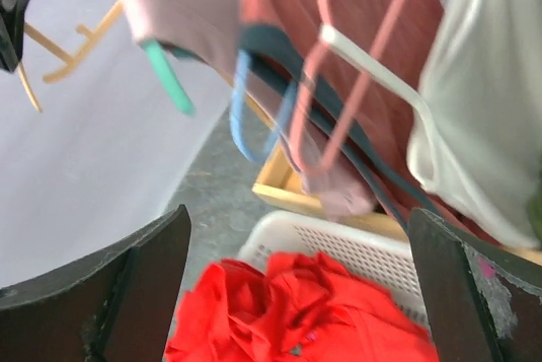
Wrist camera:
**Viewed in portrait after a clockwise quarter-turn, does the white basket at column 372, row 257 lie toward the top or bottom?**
bottom

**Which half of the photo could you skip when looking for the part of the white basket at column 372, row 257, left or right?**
left

